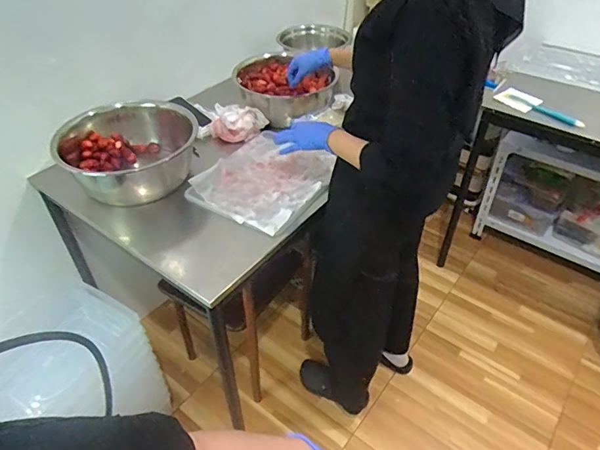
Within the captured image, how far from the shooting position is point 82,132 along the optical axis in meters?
1.054

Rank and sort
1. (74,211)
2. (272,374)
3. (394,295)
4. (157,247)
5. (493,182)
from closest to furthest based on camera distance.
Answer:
(74,211)
(157,247)
(394,295)
(272,374)
(493,182)

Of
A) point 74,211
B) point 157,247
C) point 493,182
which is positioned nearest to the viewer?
point 74,211

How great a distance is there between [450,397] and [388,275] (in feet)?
1.564

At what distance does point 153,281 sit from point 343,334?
58.0 cm

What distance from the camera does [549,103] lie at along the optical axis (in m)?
1.487

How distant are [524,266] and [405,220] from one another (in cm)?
82.1

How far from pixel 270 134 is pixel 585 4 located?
1.198 m

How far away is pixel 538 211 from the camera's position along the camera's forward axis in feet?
5.406

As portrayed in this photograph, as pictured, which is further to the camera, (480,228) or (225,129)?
(480,228)

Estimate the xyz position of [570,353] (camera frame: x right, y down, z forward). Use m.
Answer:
(0.874, 0.414, 1.469)

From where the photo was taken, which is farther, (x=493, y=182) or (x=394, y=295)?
(x=493, y=182)

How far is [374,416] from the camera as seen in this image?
1.366 m

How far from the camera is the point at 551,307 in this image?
1611 mm

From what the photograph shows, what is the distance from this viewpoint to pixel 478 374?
1459 mm

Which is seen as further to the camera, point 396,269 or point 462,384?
point 462,384

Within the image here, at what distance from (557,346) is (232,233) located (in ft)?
3.752

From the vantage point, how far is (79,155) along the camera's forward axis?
999 mm

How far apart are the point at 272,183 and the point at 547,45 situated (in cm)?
120.4

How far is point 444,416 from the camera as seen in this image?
135.8 cm

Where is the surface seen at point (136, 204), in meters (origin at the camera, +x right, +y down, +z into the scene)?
(-0.376, -0.046, 1.050)

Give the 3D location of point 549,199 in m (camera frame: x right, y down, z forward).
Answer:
(0.882, -0.092, 1.613)

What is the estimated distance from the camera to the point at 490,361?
1.487 meters
